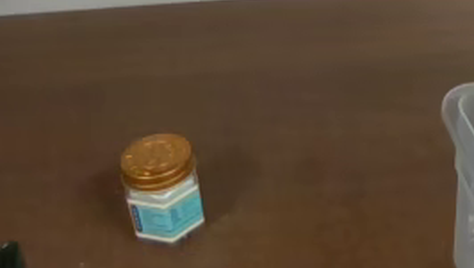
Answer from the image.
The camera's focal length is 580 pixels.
- camera depth of the container seen at (157,161): 308 mm.
- the container seen at (157,161) width (real): 36 mm.
- the container seen at (157,161) actual length: 60 mm.
